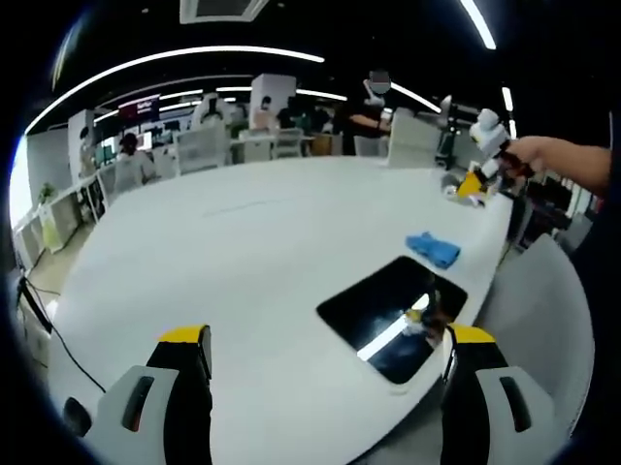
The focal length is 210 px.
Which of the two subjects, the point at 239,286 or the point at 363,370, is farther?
the point at 239,286

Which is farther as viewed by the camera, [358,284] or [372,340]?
[358,284]

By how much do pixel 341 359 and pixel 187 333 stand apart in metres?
0.181

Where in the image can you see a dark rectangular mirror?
(393, 315)

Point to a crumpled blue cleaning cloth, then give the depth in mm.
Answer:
[433,249], 400 mm

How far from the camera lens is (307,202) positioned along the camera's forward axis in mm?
609

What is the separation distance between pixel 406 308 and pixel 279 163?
1064 millimetres

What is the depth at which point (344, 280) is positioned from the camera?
0.329m

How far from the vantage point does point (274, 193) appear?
0.668 m

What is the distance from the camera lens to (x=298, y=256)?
1.246ft

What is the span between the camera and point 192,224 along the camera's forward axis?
457mm

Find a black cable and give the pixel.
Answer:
(79, 365)

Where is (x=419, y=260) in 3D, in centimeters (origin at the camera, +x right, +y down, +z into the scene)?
(20.3, 4.9, 38.7)

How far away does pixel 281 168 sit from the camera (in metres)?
1.003

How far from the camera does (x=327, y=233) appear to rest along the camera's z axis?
45.6 centimetres

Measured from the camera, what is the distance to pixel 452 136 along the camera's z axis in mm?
1712

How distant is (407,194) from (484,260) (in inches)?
17.59

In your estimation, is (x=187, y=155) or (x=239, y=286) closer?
(x=239, y=286)

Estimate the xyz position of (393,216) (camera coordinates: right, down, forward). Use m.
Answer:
(0.209, -0.057, 0.567)

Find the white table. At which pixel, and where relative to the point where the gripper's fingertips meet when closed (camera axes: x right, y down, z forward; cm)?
(252, 252), offset (-12.8, -2.0, 25.4)

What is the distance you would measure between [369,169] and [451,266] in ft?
2.960
